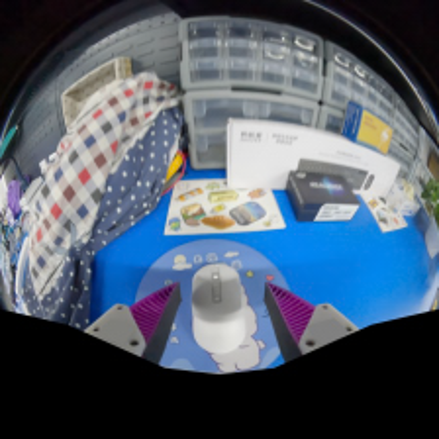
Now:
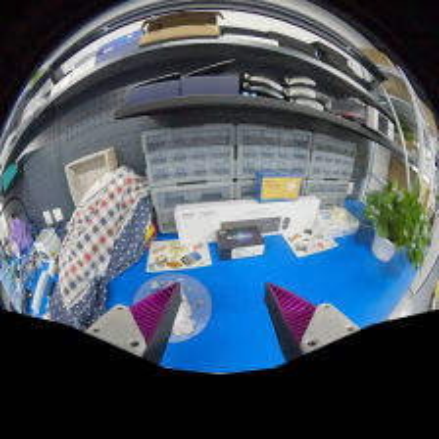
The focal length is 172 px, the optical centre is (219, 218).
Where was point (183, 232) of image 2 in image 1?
[237, 165]
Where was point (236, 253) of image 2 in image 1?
[323, 213]
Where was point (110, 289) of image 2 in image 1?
[98, 266]
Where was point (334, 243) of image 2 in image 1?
[404, 223]
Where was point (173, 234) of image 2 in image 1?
[214, 171]
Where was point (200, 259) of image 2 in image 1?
[264, 216]
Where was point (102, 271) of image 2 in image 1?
[84, 234]
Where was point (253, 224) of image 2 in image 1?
[340, 173]
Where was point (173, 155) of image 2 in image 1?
[231, 45]
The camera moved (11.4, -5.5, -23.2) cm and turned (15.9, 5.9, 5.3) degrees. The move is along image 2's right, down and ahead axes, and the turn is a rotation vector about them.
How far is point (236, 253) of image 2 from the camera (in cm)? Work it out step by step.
Match in image 1: (323, 213)
Lens distortion: too large to triangulate
Estimated depth ≈ 51.8 cm
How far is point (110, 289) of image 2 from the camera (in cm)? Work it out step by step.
Match in image 1: (98, 266)
Lens distortion: too large to triangulate
Estimated depth ≈ 41.2 cm
